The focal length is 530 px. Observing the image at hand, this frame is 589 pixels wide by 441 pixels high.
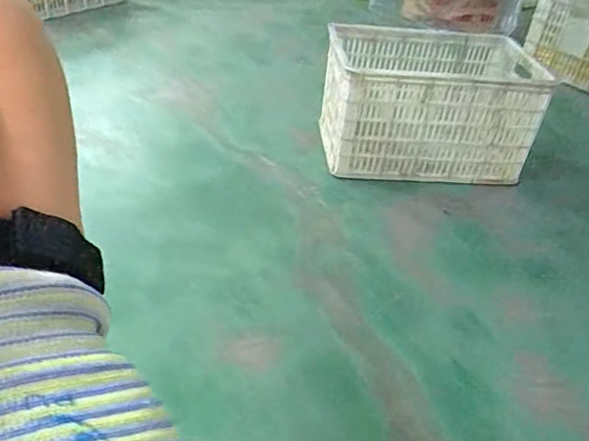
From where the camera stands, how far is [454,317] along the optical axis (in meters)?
0.89

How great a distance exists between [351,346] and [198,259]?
0.33 meters

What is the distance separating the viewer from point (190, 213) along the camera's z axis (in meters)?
1.07

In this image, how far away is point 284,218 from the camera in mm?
1050

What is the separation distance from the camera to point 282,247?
97.6 cm

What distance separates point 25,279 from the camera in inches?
7.02

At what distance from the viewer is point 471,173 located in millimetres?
1150

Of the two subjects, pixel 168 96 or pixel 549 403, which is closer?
pixel 549 403

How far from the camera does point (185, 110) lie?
1.39 meters

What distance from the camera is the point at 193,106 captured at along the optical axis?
140.5cm

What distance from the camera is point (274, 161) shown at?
1.20 metres

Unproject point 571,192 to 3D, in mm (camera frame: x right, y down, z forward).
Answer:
(630, -63, 1201)

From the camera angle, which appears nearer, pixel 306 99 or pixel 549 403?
pixel 549 403

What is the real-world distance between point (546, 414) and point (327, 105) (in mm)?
773

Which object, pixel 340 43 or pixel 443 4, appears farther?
pixel 443 4

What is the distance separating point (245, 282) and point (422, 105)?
508 millimetres

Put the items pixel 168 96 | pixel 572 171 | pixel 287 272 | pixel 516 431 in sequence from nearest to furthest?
pixel 516 431 < pixel 287 272 < pixel 572 171 < pixel 168 96

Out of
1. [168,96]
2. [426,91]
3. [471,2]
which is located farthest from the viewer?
[471,2]

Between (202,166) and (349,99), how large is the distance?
1.194 ft

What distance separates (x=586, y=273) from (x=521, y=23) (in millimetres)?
1138

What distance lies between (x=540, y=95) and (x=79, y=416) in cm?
107.7

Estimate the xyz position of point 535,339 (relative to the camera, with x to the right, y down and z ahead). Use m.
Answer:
(0.396, 0.195, 0.868)

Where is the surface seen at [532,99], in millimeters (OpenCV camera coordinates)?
(469, -239, 1041)
